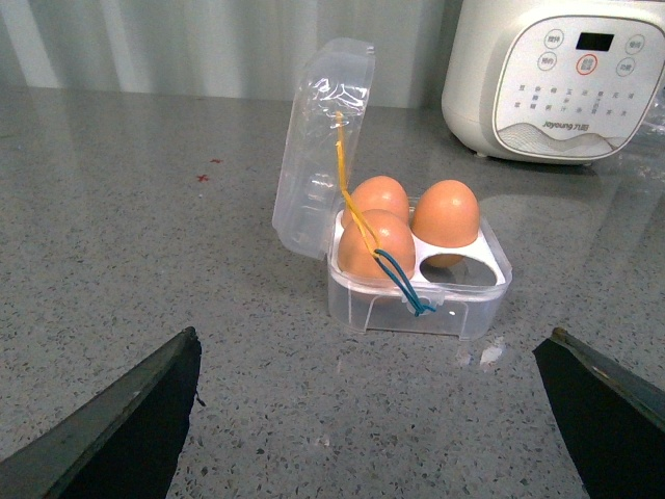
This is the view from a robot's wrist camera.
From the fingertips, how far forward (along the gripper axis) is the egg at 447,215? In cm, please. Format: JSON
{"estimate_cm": 15.2}
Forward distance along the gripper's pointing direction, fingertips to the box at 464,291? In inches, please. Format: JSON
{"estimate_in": 3.8}
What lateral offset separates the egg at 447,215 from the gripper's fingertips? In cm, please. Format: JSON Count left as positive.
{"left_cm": -6.1}
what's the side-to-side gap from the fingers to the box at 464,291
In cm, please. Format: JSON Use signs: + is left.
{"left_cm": -5.9}
